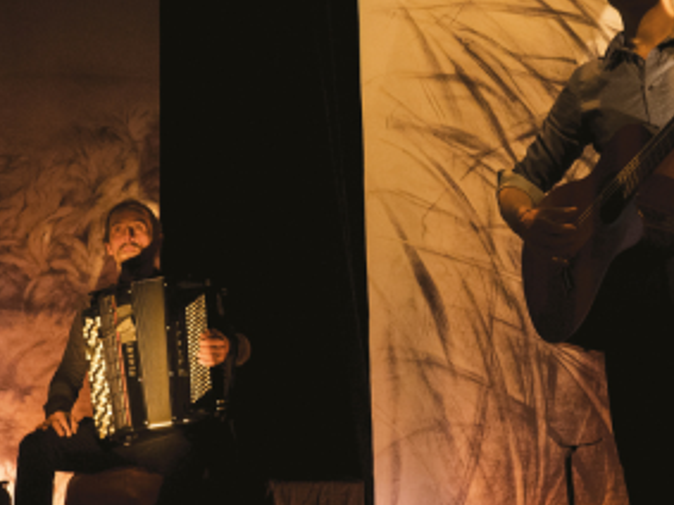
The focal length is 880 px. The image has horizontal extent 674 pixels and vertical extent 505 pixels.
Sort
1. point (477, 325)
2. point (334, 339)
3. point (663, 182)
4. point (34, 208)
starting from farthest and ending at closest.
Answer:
1. point (34, 208)
2. point (334, 339)
3. point (477, 325)
4. point (663, 182)

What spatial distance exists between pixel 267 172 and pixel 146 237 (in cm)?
61

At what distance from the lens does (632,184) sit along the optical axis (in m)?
2.08

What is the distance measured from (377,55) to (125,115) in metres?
2.18

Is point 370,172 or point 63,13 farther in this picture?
point 63,13

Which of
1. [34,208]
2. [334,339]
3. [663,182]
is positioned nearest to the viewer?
[663,182]

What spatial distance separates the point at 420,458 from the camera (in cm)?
269

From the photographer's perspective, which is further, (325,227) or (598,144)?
(325,227)

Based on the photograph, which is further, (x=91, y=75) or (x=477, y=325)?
(x=91, y=75)

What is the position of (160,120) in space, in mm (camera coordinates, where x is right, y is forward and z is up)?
(-904, 4544, 678)

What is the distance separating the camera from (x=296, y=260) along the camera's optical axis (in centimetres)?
386

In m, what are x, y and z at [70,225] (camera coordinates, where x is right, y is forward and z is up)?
(-1.40, 4.65, 0.14)

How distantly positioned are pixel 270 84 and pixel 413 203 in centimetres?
138

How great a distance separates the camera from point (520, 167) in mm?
2446

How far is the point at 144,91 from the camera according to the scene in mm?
4757

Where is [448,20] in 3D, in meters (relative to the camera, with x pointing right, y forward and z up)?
(0.36, 2.88, 0.75)

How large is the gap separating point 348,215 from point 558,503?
4.48ft

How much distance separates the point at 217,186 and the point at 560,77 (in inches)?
72.3

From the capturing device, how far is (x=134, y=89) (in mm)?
4762

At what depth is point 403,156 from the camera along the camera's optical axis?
9.42 ft

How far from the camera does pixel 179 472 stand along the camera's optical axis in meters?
3.17

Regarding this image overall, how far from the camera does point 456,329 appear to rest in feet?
9.01

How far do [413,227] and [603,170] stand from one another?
2.56ft
